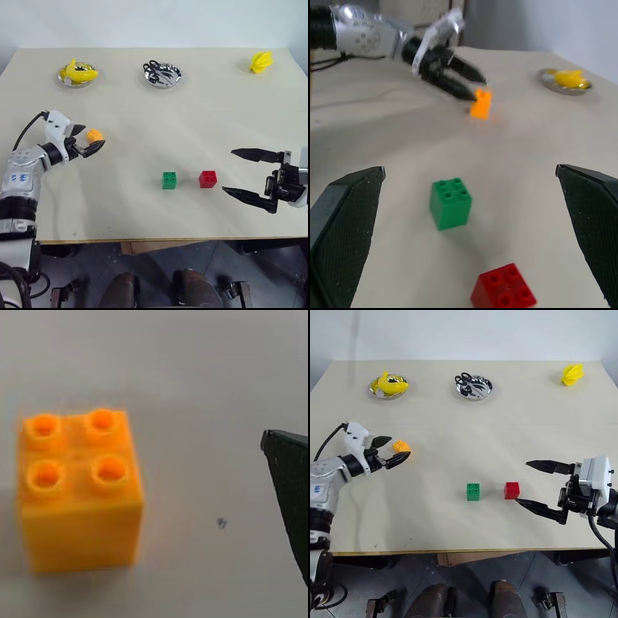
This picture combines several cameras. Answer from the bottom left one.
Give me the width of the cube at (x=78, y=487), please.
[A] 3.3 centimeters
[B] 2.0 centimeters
[A] 3.3 centimeters
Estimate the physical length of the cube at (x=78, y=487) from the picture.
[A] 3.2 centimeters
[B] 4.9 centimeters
[B] 4.9 centimeters
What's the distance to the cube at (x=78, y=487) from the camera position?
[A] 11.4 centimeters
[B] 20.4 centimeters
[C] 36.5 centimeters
[A] 11.4 centimeters
